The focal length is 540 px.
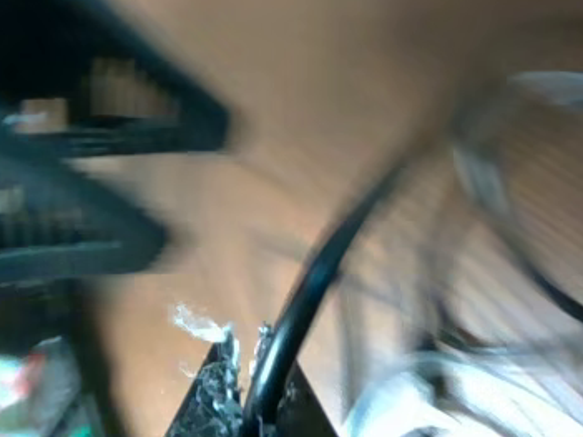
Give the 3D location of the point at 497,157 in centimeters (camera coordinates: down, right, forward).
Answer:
(-2.7, 8.9, 24.4)

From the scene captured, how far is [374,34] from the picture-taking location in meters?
0.314

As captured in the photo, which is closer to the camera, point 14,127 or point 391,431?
point 14,127

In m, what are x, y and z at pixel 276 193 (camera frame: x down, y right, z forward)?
(-0.016, -0.010, 0.334)

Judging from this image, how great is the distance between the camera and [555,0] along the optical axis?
0.805ft

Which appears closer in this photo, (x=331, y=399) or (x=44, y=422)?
(x=331, y=399)

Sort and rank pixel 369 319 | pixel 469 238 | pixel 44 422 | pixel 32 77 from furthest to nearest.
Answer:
pixel 44 422 → pixel 369 319 → pixel 469 238 → pixel 32 77

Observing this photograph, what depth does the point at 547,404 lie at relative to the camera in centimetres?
20.7

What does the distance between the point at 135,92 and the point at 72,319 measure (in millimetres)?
325

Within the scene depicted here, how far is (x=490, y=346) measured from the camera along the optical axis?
226mm

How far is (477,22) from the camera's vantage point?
270mm

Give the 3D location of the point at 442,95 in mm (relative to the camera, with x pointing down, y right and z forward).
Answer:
(-61, 74, 272)

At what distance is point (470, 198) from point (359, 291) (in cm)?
6.9

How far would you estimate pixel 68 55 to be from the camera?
0.168 metres

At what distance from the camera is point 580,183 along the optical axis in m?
0.219

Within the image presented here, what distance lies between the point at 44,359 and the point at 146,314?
10.2cm

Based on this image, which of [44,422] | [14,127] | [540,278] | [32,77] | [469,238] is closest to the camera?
[14,127]

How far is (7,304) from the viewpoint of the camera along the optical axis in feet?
1.351

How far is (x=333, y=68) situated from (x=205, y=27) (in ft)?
0.562

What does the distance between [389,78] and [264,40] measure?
12.5 cm

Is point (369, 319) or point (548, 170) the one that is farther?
point (369, 319)

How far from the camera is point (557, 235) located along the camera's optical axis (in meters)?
0.220

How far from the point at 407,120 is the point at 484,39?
0.168ft
